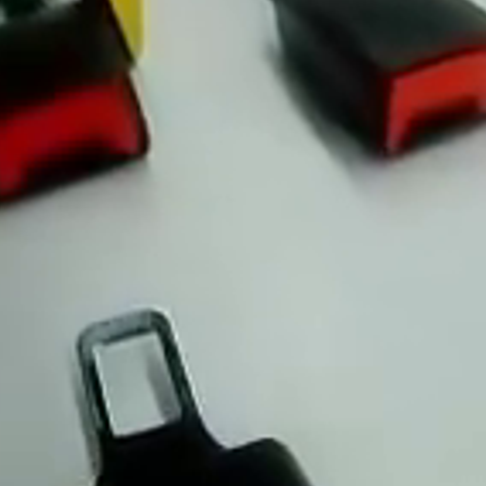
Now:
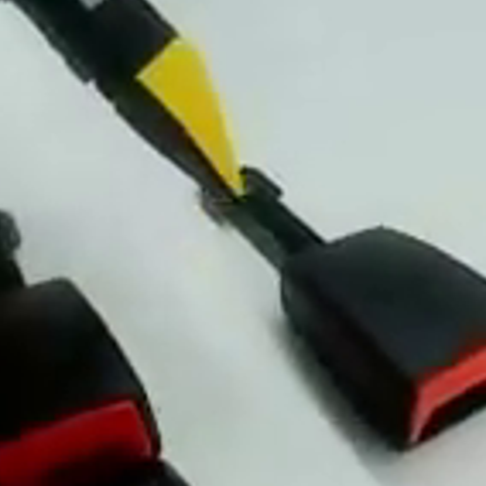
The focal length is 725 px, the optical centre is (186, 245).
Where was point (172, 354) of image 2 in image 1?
[171, 76]
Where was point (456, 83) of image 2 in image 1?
out of view
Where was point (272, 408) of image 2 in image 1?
[259, 119]
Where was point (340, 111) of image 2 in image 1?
out of view
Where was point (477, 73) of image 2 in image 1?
out of view
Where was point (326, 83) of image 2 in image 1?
out of view
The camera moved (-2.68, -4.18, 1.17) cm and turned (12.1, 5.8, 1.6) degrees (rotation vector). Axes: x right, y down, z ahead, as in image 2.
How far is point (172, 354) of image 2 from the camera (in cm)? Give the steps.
Same point in image 1: (171, 76)
Lens distortion: small
Corrected for the turn = (171, 76) rotated by (-12.1, -5.8, -1.6) degrees = (96, 233)
Disparity in y = 233 - 354 = -121 px
Pixels from centre = 233 - 245 = -12 px
Depth = (focal length · move down - pixels from centre · move ahead) / disparity = (725 · (-4.18) - (-12) · 1.17) / (-121) = (-3030.5 - (-14.04)) / (-121) = -3016.46 / (-121) = 24.9 cm
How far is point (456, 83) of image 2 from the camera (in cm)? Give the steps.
Same point in image 1: out of view, so can't triangulate
Estimated depth ≈ 38.8 cm
